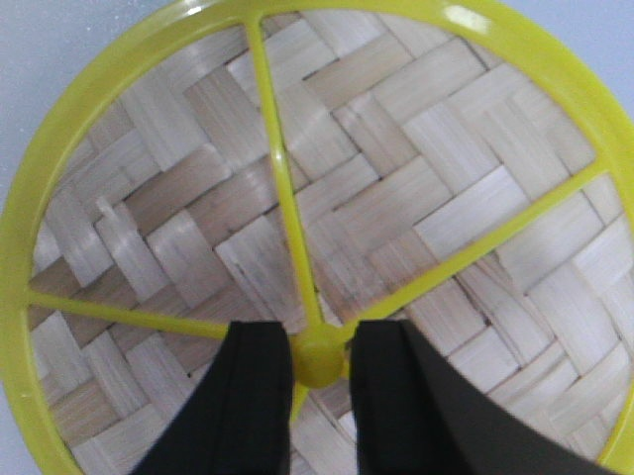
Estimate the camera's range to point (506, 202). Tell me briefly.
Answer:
14.0 cm or so.
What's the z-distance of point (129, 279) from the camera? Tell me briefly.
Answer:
Approximately 14.8 cm.
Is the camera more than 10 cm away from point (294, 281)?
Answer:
Yes
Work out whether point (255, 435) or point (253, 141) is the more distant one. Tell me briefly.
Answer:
Point (253, 141), it's more distant.
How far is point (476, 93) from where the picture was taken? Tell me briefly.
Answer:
Roughly 14.3 cm from the viewpoint.
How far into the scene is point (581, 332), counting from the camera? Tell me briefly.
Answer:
I'd say 14.5 cm.
